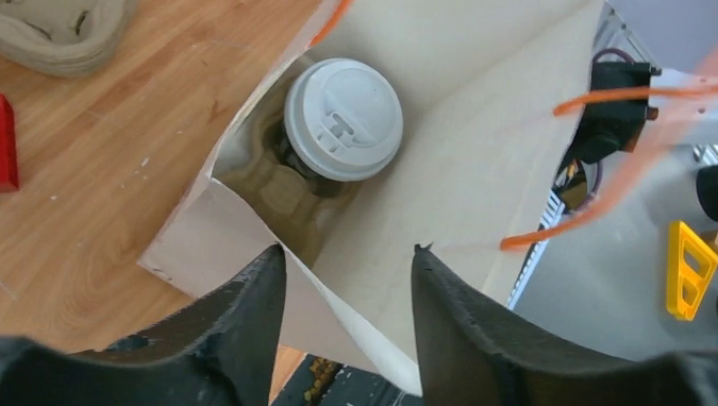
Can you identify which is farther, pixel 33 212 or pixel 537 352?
pixel 33 212

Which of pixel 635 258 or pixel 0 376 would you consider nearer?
pixel 0 376

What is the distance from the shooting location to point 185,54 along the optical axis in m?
0.403

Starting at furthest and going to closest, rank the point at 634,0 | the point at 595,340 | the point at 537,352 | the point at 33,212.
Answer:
the point at 634,0
the point at 595,340
the point at 33,212
the point at 537,352

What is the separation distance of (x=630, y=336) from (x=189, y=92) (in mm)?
593

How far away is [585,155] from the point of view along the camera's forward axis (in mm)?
477

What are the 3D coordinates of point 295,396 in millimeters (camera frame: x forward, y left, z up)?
(407, 57, -172)

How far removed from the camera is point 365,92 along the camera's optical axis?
324 millimetres

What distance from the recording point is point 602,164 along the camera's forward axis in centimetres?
61.2

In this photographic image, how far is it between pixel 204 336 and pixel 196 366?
0.050ft

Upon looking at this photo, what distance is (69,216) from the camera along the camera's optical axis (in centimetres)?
34.3

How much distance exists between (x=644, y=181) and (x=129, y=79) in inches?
26.19

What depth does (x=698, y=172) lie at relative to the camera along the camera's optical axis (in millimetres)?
721

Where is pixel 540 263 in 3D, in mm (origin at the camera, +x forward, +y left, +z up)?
(543, -214, -71)

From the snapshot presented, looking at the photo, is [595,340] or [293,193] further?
[595,340]

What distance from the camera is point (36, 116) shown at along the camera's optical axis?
1.130 feet

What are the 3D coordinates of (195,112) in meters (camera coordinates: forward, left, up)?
(0.398, 0.143, 0.080)

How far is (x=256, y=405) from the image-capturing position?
10.0 centimetres

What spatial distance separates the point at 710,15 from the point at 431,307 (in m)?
0.746

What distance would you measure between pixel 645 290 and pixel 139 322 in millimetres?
614

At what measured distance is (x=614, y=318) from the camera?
0.582 meters

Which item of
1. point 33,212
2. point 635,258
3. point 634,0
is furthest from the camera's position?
point 634,0

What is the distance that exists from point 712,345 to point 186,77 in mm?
774
